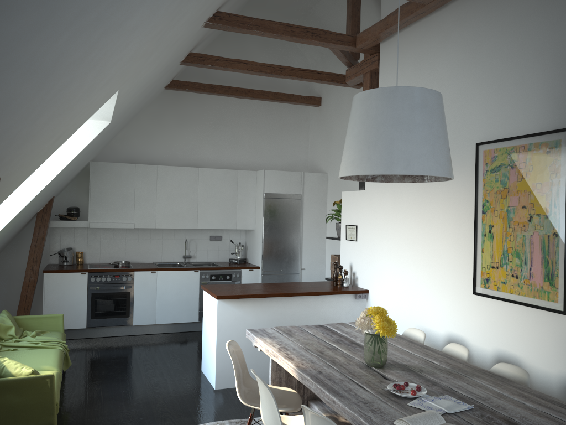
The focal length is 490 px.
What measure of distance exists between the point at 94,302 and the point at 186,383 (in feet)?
7.37

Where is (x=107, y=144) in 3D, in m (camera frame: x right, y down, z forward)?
(-2.49, -0.96, 6.94)

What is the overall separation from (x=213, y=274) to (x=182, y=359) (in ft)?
5.29

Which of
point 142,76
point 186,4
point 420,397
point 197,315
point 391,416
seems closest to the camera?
point 391,416

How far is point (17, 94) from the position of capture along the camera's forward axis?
1.67m

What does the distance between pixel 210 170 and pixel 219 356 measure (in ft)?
10.8

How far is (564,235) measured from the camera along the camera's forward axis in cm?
311

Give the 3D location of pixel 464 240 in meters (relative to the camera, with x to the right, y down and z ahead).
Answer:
(1.47, 0.23, 3.97)

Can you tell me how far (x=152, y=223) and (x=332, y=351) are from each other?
4.33 meters

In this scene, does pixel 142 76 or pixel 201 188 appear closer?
pixel 142 76

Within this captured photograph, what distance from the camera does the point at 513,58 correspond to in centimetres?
355

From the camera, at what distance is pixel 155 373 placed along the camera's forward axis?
517cm

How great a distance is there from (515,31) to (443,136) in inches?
53.3

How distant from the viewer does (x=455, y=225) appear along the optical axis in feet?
13.4

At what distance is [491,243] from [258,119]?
513cm

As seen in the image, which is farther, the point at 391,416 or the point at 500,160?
the point at 500,160

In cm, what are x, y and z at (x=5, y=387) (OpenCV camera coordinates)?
(-179, 113, 316)

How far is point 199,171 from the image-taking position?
725cm

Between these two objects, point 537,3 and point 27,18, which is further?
point 537,3

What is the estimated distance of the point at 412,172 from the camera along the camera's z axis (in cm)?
270

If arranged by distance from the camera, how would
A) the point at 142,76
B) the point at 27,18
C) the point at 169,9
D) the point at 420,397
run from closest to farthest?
the point at 27,18
the point at 420,397
the point at 169,9
the point at 142,76

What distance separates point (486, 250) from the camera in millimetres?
3709

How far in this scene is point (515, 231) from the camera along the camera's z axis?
346cm
